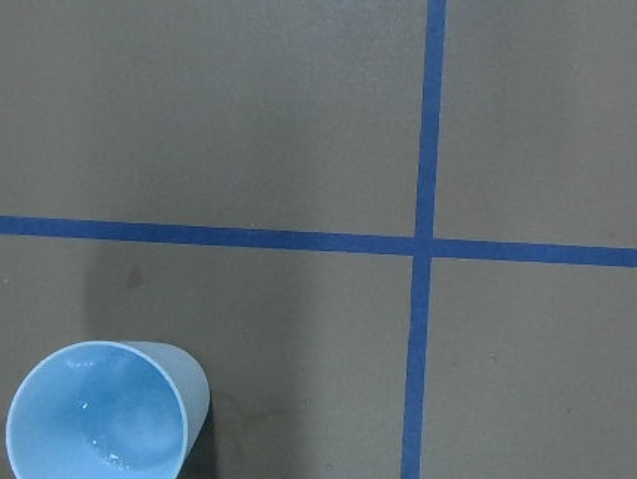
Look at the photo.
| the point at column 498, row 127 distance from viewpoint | 14.2 inches |
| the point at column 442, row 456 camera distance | 14.2 inches |
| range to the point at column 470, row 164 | 14.3 inches |
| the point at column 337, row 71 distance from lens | 14.5 inches |
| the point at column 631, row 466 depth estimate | 13.9 inches |
